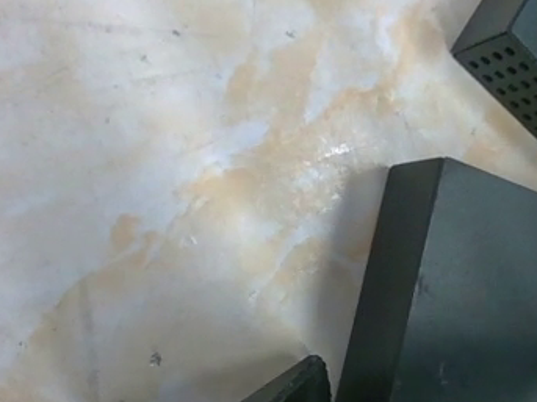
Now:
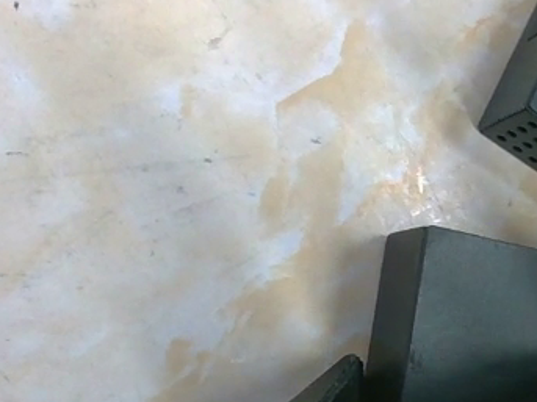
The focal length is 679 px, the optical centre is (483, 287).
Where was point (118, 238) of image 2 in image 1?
[71, 98]
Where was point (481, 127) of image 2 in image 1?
[455, 51]
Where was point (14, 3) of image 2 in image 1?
out of view
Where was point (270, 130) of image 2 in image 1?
[244, 14]
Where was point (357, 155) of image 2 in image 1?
[330, 57]
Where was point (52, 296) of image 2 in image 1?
out of view
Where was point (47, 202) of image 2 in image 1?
out of view
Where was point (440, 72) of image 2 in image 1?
out of view
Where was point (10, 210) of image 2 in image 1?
out of view
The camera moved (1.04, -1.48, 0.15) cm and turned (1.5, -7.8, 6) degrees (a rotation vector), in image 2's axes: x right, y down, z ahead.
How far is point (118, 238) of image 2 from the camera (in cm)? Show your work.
In image 1: (71, 98)
Lens distortion: too large to triangulate
Depth ≈ 13.3 cm
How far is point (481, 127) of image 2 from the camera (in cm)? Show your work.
In image 1: (455, 51)
Lens distortion: small
Corrected for the turn = (455, 51) rotated by (-1.5, 7.8, -6) degrees = (524, 70)
Parallax in y = 70 - 127 = -57 px
Pixels from centre = 70 - 287 = -217 px
Depth = (focal length × move down - pixels from centre × move ahead) / parallax = (679 × (-1.48) - (-217) × 0.15) / (-57) = (-1004.92 - (-32.55)) / (-57) = -972.37 / (-57) = 17.1 cm
